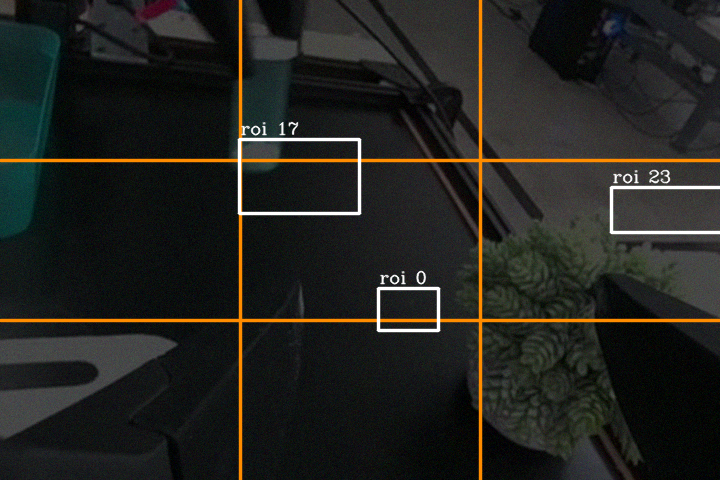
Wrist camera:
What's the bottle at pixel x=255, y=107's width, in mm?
About 26 millimeters.
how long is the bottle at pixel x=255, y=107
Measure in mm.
About 65 millimeters.
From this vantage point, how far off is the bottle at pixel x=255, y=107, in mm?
About 280 millimeters.
